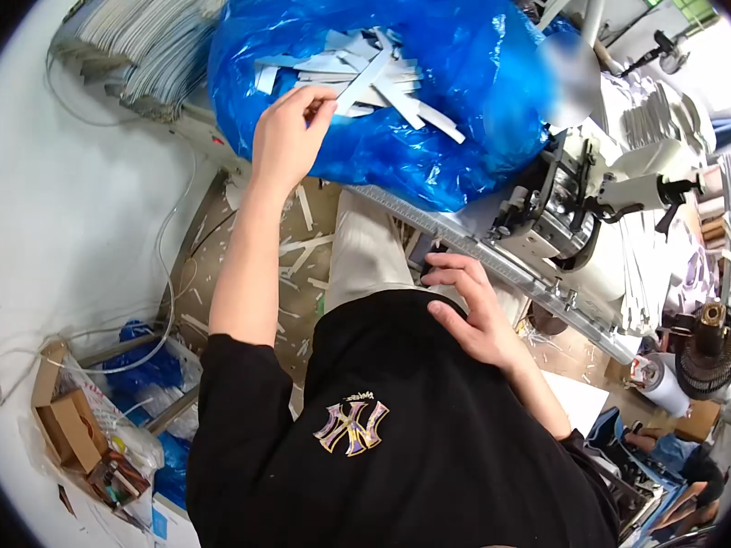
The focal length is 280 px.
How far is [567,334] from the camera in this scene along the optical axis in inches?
49.61

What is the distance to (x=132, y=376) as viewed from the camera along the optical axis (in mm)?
702

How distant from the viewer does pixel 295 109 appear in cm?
26.1

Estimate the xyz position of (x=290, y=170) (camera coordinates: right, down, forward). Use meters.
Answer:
(-0.085, -0.117, 0.293)

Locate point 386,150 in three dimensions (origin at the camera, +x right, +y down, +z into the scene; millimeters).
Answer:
(32, -197, 417)

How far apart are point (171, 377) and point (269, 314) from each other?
3.084 ft

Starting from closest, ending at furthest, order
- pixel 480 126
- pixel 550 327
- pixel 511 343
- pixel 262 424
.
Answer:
pixel 262 424
pixel 511 343
pixel 480 126
pixel 550 327

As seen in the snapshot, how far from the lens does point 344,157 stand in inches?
17.02

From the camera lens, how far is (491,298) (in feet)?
1.003

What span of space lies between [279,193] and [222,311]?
6.09 inches

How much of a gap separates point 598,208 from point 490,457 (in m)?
0.354

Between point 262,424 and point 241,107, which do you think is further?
point 241,107

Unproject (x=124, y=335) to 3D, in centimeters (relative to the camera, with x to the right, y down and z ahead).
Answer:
(-96.6, 24.8, 79.1)

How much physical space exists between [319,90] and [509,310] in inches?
22.00

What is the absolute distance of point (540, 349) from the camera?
1222 millimetres

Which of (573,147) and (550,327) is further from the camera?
(550,327)

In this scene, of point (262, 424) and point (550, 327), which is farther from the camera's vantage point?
point (550, 327)

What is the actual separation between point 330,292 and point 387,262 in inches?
5.24

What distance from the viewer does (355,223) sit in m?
0.584

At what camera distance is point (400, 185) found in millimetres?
449

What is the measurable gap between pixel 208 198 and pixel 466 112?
3.631 feet

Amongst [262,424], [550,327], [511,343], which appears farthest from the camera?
[550,327]

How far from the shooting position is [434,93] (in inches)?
15.82
